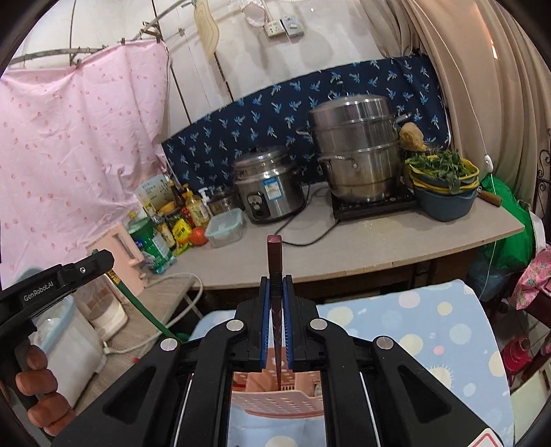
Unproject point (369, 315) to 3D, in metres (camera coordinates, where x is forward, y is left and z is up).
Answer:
(0.376, -0.185, -0.170)

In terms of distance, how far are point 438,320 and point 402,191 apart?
17.58 inches

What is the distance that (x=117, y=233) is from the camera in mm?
543

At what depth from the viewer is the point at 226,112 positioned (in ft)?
2.879

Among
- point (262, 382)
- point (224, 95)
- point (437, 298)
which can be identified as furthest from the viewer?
point (224, 95)

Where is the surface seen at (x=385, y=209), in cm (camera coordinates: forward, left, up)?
(59.5, -33.2, 6.8)

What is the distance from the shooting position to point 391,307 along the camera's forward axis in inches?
14.60

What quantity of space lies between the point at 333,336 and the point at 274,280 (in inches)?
1.90

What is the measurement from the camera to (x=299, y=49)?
2.468ft

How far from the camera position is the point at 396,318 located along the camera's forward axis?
1.125 feet

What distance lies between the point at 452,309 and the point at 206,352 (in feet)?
1.477

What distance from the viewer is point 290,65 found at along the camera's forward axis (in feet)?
2.640

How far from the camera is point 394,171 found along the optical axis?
0.570m

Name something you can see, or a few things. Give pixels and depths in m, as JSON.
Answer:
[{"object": "blue dotted cloth", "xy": [430, 330], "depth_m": 0.284}, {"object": "dark red chopstick", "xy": [274, 268], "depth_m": 0.107}]

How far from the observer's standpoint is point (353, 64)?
25.90 inches

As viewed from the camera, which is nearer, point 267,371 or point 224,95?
point 267,371

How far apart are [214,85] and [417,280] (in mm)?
1285

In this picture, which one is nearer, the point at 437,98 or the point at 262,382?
the point at 262,382
